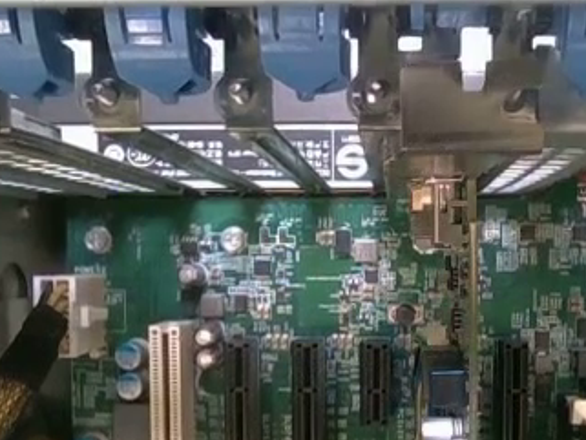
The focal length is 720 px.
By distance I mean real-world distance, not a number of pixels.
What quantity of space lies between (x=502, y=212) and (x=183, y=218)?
98 millimetres

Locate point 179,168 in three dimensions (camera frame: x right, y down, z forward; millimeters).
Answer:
(-25, -11, 172)

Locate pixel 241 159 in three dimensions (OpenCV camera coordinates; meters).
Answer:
(-0.010, -0.012, 0.154)

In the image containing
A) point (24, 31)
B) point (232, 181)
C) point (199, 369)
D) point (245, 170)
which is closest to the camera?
point (24, 31)

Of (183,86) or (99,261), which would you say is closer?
(183,86)

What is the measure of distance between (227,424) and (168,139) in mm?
117

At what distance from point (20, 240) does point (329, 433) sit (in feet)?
0.35

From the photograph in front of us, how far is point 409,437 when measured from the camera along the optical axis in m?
0.21

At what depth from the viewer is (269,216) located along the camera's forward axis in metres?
0.23

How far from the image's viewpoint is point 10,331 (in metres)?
0.21

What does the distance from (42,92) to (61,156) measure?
0.04 m

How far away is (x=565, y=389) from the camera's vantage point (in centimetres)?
20.8

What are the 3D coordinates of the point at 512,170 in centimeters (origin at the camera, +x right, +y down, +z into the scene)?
(4.6, -1.0, 14.8)

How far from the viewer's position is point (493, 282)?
0.21 metres

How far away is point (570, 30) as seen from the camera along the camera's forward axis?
0.307ft

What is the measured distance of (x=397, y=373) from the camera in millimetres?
215

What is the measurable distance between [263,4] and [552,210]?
16.4cm

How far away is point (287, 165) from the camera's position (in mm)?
162

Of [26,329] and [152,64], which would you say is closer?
[152,64]

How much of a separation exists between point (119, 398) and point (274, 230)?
0.07 m

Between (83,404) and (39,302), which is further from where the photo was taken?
(83,404)

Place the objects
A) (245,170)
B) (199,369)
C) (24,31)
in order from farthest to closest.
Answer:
1. (199,369)
2. (245,170)
3. (24,31)

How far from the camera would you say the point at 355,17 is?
0.11 meters
